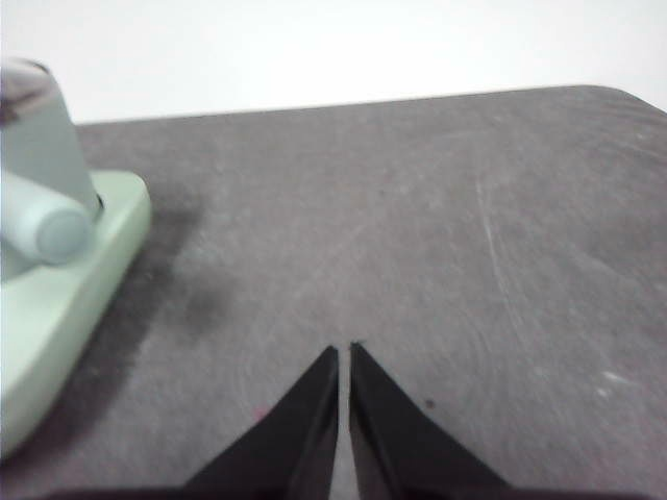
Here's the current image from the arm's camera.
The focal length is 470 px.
Q: the depth at the steamer at column 36, row 136?
[A] 12.1 centimetres
[B] 38.8 centimetres
[C] 17.8 centimetres
[D] 26.3 centimetres
A: [D]
Q: Looking from the camera, how much further away is point column 242, row 180 than point column 146, row 291?
[A] 9.6 centimetres
[B] 6.3 centimetres
[C] 22.8 centimetres
[D] 14.8 centimetres
A: [D]
Q: Work out which of point column 87, row 185 and point column 362, row 90 is closer to the camera.
[A] point column 87, row 185
[B] point column 362, row 90
A: [A]
